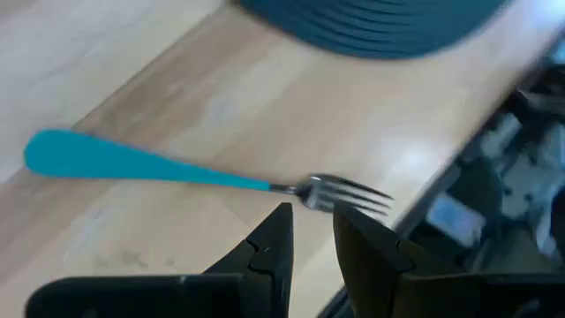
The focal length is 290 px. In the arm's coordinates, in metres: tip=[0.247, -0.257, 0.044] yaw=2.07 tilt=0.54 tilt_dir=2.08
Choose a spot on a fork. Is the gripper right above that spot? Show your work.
Fork: at (65, 154)
Going straight down, the gripper lands at: (252, 169)
Error right in the picture ≈ -0.078 m
Error up in the picture ≈ 0.021 m
Picture right, in the arm's axes = (cos(yaw), sin(yaw)) = (cos(2.07), sin(2.07)) = (-0.479, 0.878)
Picture up, in the arm's axes = (-sin(yaw), cos(yaw)) = (-0.878, -0.479)
Move = error right · picture right + error up · picture up = -0.078 · (-0.479, 0.878) + 0.021 · (-0.878, -0.479) = (0.019, -0.079) m
Goal = tip + move = (0.247, -0.257) + (0.019, -0.079) = (0.266, -0.336) m
Distance to move = √(0.019² + (-0.079)²) = 0.081 m
Lined up (within 0.02 m)? 0.081 ≥ 0.02, so no
